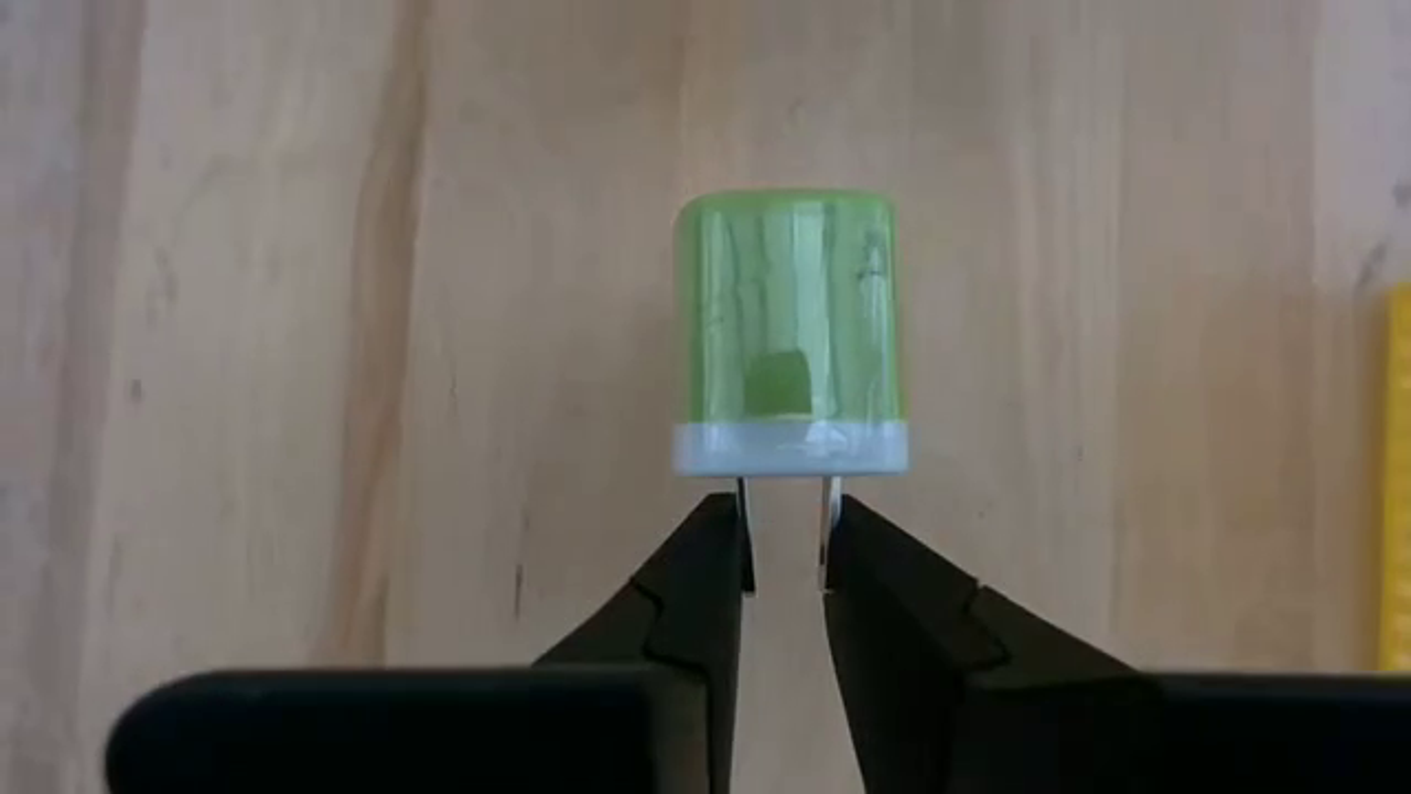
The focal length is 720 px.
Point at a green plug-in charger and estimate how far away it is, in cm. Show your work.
Position in the image: (788, 309)
Edge pixels: (791, 190), (791, 475)
Span in the image = 475 - 190 = 285 px
Actual span ≈ 3.1 cm
Depth = focal length * actual span / span in the image = 720 * 3.1 / 285 = 7.8 cm
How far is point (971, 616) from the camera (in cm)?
6.7
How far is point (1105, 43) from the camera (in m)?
0.142
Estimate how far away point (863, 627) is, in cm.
8.0
